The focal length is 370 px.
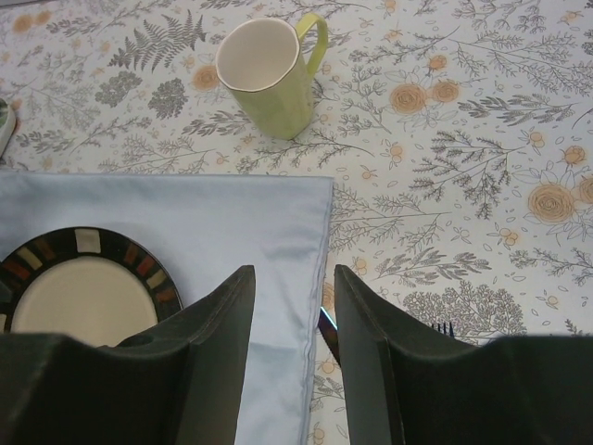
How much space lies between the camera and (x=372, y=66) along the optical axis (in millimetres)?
432

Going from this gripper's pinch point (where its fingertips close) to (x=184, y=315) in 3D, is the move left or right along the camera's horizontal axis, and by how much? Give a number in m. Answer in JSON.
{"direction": "left", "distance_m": 0.027}

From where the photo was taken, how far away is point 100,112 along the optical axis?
0.510m

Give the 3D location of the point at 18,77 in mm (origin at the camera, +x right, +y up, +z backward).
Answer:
(-442, 236, -571)

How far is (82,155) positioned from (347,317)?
51.2 centimetres

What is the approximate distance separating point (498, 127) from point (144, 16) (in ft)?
1.699

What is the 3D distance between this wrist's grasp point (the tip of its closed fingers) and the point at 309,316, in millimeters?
228

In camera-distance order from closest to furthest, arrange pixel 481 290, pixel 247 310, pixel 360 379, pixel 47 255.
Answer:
pixel 360 379 < pixel 247 310 < pixel 481 290 < pixel 47 255

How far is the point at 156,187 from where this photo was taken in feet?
1.478

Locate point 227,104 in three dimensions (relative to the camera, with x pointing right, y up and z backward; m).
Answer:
(-0.089, 0.156, -0.464)

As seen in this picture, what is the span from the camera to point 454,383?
0.142ft

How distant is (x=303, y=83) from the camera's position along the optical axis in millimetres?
352

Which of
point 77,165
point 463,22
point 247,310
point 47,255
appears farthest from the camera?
point 77,165

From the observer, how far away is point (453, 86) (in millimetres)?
402

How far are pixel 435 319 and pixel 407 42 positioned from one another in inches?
12.59

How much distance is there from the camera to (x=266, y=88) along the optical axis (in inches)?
12.58

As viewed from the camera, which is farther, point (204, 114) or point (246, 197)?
point (204, 114)

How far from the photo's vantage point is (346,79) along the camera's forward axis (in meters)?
0.435

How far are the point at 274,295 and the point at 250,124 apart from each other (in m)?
0.211

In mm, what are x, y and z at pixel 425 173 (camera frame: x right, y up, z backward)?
(136, 56, -383)

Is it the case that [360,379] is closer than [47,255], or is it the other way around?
[360,379]

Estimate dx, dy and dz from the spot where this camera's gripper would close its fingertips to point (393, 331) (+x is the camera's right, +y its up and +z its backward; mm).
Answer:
(23, -4, 69)

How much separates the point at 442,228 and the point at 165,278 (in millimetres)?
286

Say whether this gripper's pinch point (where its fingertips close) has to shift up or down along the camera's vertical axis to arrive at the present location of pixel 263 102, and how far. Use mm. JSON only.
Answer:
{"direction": "up", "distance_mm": 136}

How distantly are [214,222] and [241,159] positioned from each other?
8.2 cm

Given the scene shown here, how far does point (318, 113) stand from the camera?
1.414 feet

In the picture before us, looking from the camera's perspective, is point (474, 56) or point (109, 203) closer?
point (474, 56)
